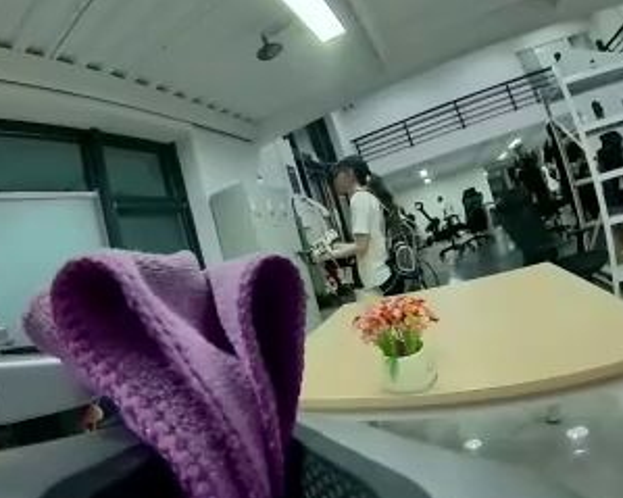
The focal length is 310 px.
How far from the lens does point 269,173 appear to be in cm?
441.6

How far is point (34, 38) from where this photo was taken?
1.377 meters

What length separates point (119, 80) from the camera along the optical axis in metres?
2.235

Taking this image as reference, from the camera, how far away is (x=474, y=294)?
1204mm

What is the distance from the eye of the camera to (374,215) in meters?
1.797

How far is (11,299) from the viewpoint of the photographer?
1536 mm

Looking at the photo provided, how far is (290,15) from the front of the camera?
2.268 meters

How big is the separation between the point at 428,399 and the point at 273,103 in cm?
385.7

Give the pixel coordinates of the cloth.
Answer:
(205,438)

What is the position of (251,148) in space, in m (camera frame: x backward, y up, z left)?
(-4.120, 1.362, 0.789)

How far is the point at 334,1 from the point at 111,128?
2246 mm

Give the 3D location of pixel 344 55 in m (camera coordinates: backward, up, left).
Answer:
(-3.085, 2.026, -0.406)

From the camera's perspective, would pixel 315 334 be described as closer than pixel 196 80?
Yes

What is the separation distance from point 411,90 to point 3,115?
8168mm

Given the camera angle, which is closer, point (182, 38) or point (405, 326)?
point (405, 326)

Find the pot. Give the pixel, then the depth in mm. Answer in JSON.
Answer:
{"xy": [405, 371], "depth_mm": 645}

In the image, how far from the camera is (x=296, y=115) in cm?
391.5

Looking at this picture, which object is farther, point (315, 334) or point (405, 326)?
point (315, 334)

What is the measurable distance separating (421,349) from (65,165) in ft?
9.619
